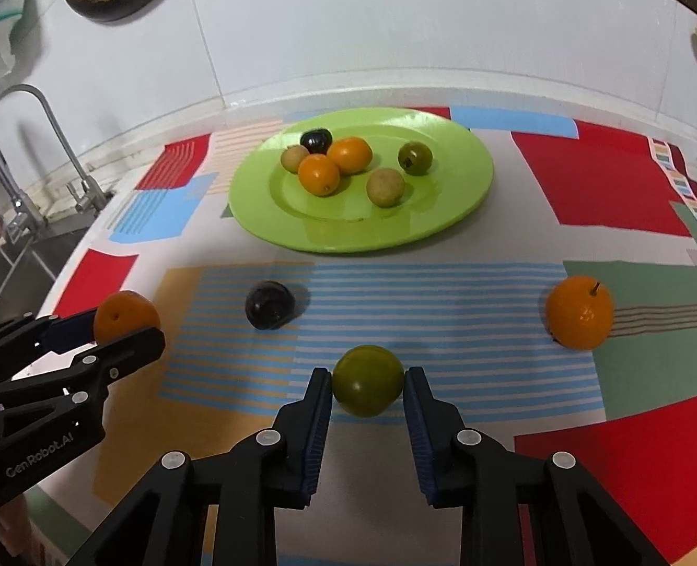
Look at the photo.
**Question:** Could you estimate how far the spot at pixel x=328, y=555 is from the camera? Measure in m. Format: JSON
**Answer:** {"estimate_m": 0.103}

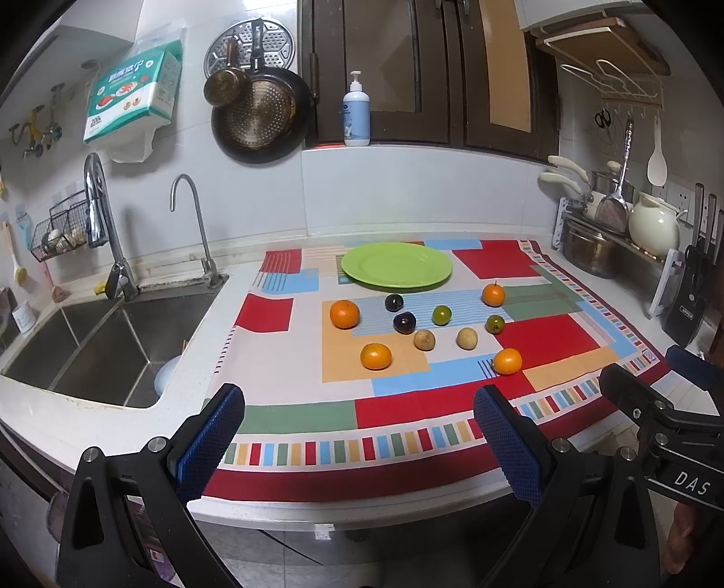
**Question:** Could you estimate how far the spot at pixel x=469, y=106 is from the camera? Measure in m. Format: JSON
**Answer:** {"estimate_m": 0.546}

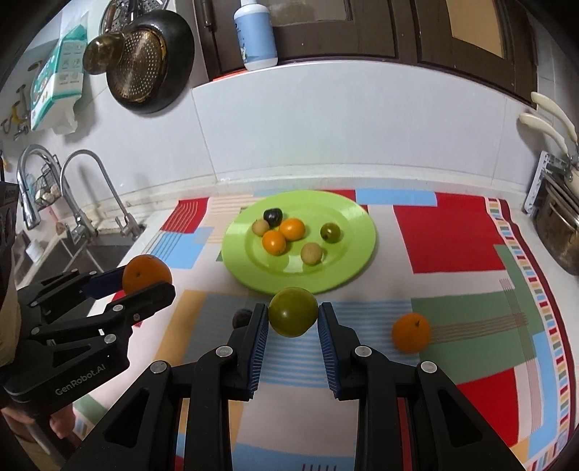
**Question:** Could you estimate how far the spot at pixel x=239, y=137 is from the camera? Measure in m. Format: JSON
**Answer:** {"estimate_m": 0.360}

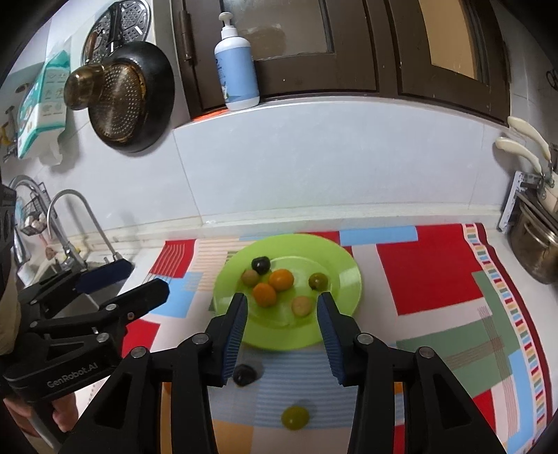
**Question:** Could you estimate how far the spot at pixel x=393, y=276 is from the camera? Measure in m. Format: JSON
**Answer:** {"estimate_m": 0.305}

